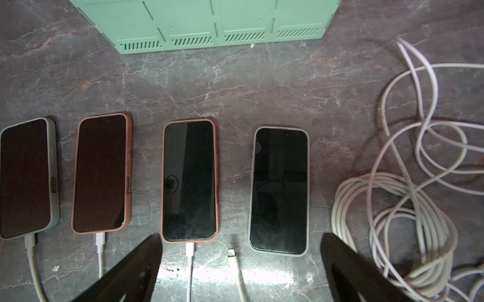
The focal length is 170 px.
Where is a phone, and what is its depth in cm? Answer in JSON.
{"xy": [101, 209], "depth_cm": 22.3}
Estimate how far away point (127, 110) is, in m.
0.259
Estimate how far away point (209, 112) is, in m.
0.253
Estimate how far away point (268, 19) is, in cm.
23.3
